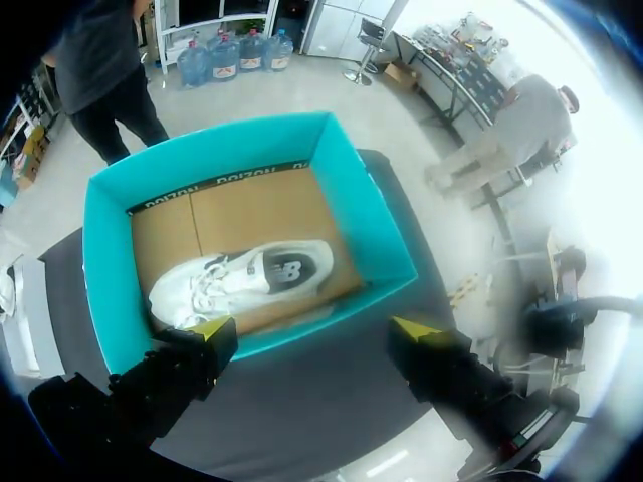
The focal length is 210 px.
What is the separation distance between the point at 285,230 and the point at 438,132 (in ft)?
8.782

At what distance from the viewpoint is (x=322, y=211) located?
1.348 ft

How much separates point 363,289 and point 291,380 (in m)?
0.207

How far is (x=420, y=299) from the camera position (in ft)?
1.379

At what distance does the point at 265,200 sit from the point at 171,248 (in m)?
0.200

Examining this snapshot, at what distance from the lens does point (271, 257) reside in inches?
9.90

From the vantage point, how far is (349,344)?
1.166 feet

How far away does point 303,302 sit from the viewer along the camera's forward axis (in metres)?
0.353

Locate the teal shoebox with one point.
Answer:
(105,252)

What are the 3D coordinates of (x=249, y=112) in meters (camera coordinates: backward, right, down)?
(-1.427, -0.529, -1.057)

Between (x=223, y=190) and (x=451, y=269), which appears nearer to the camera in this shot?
(x=223, y=190)

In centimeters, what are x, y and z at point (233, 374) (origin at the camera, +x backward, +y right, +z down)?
(-29.1, -13.8, 22.2)

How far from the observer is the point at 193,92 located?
1366 millimetres

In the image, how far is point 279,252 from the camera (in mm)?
257

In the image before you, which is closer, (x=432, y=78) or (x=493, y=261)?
(x=493, y=261)

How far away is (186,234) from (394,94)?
9.151 feet

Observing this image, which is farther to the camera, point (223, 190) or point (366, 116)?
point (366, 116)

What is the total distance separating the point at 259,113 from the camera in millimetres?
1449
